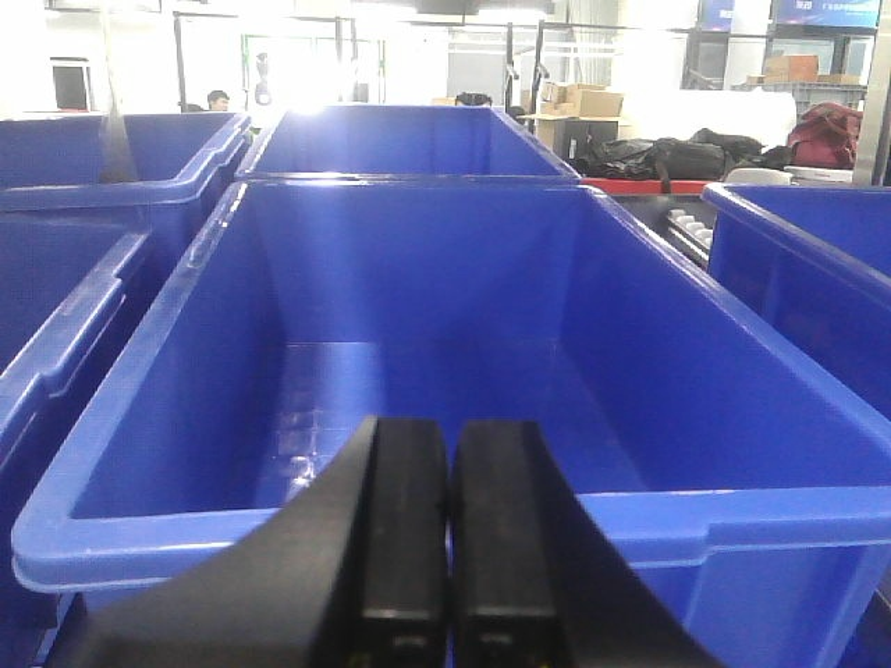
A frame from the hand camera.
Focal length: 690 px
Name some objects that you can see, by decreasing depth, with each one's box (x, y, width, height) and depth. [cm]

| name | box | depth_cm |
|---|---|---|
| blue plastic bin | [237, 104, 342, 78] | 109.0 |
| blue plastic bin | [0, 113, 249, 160] | 86.4 |
| blue plastic bin | [704, 186, 187, 232] | 52.8 |
| blue plastic bin | [0, 214, 160, 454] | 42.6 |
| blue plastic bin | [14, 181, 877, 487] | 39.5 |

